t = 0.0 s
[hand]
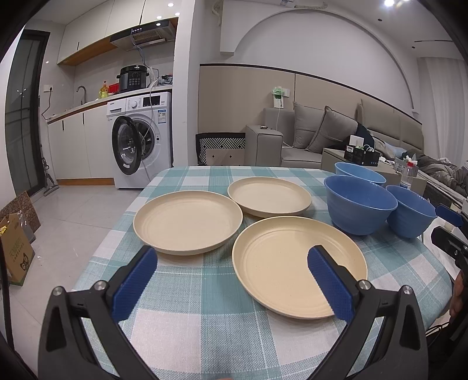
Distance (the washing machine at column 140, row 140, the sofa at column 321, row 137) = 58.1 inches.
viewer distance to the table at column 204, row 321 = 6.3 inches.
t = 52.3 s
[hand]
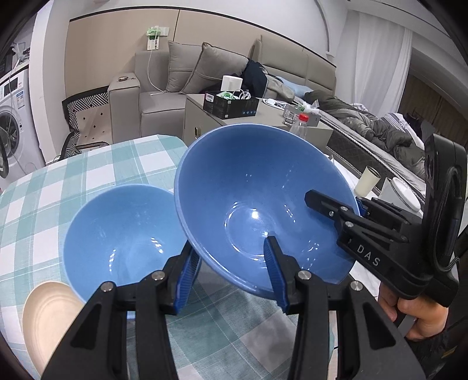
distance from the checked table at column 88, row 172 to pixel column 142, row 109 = 30.1 inches.
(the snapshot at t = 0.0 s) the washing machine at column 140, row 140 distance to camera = 43.8 inches.
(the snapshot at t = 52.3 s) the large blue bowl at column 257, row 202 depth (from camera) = 7.9 inches.
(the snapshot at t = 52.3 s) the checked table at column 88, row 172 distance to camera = 13.3 inches.
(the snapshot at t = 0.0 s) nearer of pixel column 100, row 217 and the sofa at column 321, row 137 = Pixel column 100, row 217.
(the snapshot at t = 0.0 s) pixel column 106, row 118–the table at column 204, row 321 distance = 72.4 inches.
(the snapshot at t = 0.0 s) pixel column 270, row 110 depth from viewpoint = 65.8 inches.
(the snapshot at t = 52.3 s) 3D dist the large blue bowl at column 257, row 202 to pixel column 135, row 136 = 41.1 inches.
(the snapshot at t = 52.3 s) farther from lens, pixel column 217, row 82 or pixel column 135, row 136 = Pixel column 217, row 82.
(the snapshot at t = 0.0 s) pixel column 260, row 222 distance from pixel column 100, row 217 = 51.9 inches.
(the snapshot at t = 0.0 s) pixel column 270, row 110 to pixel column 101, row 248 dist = 71.8 inches.
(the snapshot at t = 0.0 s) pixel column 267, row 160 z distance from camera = 48.3 inches.
